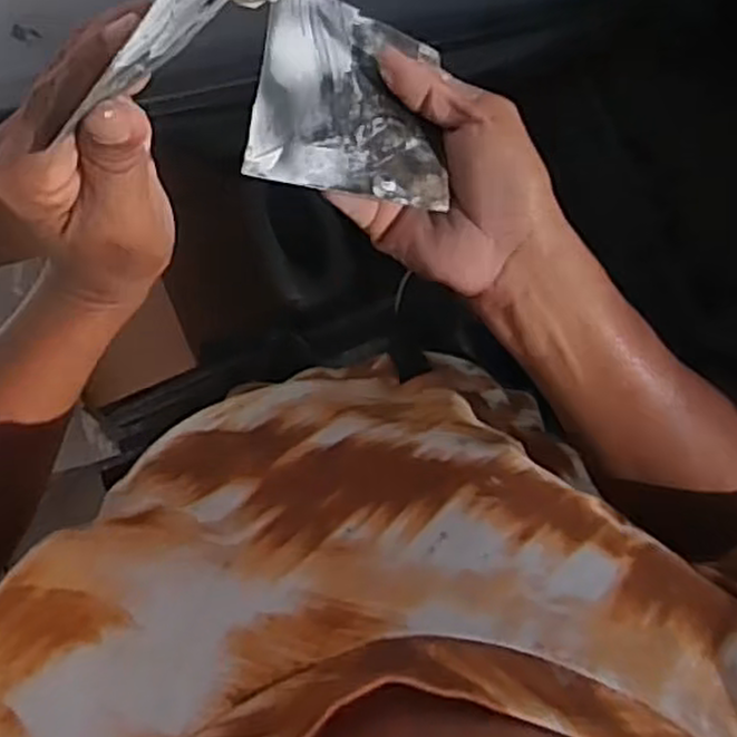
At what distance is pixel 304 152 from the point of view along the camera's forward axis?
1.103ft

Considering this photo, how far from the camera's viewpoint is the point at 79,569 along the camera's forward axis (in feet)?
1.01

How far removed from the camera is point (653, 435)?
1.388 feet

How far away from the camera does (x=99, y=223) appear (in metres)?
0.31

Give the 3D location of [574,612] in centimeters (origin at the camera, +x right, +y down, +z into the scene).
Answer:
(6.2, 7.1, 27.3)

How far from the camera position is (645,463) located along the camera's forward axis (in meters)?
0.43

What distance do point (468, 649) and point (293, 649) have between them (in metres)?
0.05

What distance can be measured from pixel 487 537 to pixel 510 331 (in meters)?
0.13

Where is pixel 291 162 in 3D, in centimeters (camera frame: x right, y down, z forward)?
(-3.2, -8.6, 32.9)

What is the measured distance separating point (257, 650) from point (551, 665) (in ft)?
0.28

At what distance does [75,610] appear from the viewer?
0.29 metres

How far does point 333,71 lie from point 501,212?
103 millimetres

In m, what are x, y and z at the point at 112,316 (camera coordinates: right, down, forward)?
(-0.116, -0.026, 0.371)

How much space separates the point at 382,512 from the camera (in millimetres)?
328

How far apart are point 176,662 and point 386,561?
0.08 m

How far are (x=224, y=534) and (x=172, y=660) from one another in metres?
0.07

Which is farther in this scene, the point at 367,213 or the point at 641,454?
the point at 641,454

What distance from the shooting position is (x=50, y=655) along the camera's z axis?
0.894ft

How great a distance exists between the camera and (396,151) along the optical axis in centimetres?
36.4
